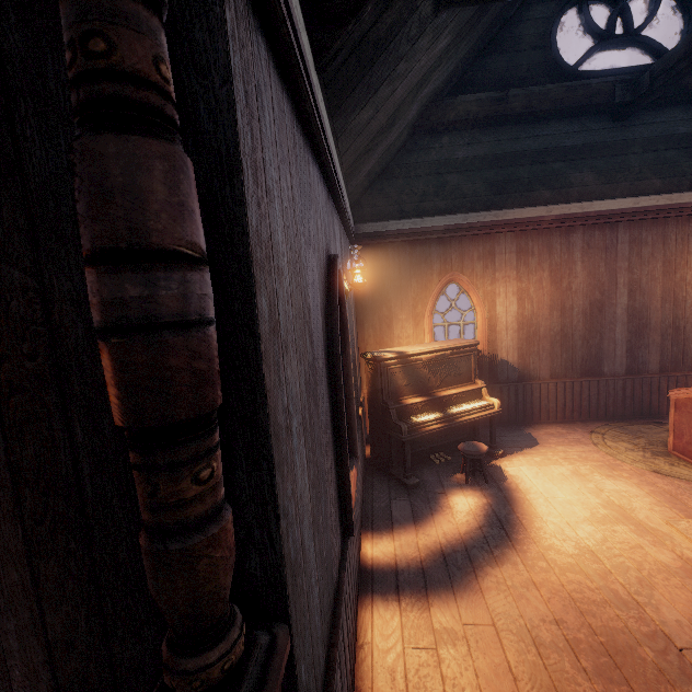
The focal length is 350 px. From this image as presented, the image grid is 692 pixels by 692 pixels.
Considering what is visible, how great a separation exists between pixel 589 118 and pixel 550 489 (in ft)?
21.1

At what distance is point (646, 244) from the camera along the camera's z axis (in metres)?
6.45

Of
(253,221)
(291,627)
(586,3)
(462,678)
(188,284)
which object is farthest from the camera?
(586,3)

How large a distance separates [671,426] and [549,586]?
3879 mm

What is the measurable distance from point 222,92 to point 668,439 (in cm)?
720

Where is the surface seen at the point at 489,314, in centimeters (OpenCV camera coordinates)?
(280, -61, 682)

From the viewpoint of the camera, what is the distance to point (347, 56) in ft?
9.38

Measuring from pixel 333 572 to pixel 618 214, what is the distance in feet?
24.8

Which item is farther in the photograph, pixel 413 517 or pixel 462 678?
pixel 413 517

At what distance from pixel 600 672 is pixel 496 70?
27.1 feet

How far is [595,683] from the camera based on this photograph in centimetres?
236

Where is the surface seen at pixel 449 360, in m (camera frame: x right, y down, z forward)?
(1.68, 0.24, 5.70)

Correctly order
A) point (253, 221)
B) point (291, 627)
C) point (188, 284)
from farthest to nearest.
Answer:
point (291, 627) > point (253, 221) > point (188, 284)

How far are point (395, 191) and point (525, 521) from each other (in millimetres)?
5764

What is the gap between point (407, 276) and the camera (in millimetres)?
6849

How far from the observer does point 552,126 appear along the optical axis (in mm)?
6359

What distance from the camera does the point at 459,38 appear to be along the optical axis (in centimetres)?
475

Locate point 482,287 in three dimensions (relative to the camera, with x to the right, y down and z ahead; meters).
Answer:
(2.63, -1.13, 6.77)

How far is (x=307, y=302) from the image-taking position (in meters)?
1.87

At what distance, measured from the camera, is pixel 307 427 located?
1661 millimetres

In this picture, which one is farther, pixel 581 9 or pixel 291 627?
pixel 581 9

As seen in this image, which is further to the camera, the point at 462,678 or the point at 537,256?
the point at 537,256

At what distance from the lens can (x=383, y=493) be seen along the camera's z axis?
16.0 ft
